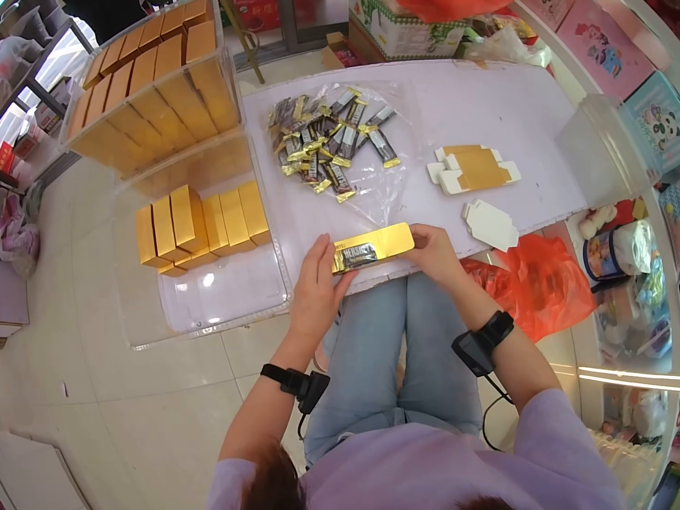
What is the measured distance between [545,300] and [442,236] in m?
0.760

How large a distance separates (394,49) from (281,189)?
0.742m

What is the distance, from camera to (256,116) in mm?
519

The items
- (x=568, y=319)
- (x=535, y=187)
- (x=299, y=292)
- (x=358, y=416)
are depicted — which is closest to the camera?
(x=299, y=292)

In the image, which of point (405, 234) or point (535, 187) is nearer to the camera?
point (405, 234)

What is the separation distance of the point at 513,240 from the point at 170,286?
2.125 feet

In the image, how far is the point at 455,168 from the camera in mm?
485

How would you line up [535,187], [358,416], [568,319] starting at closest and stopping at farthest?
[358,416] < [535,187] < [568,319]

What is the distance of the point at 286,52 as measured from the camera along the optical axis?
3.904ft

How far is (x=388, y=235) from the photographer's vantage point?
16.73 inches

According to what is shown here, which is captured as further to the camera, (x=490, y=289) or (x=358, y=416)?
(x=490, y=289)

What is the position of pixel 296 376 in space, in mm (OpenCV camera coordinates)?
(-61, 172, 373)

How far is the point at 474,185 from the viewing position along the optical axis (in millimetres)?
484

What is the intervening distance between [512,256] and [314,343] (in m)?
0.891

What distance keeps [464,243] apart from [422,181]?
0.452ft

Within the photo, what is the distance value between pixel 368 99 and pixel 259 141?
240 mm

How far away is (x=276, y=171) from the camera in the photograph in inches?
19.34

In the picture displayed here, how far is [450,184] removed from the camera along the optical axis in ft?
1.558

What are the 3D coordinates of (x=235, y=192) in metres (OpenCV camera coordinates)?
(-0.172, -0.104, 0.440)

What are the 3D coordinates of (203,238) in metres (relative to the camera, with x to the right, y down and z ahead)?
(-0.221, -0.027, 0.422)

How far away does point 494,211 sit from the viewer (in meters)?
0.487

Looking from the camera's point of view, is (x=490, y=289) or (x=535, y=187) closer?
(x=535, y=187)

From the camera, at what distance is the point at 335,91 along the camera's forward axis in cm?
52.2
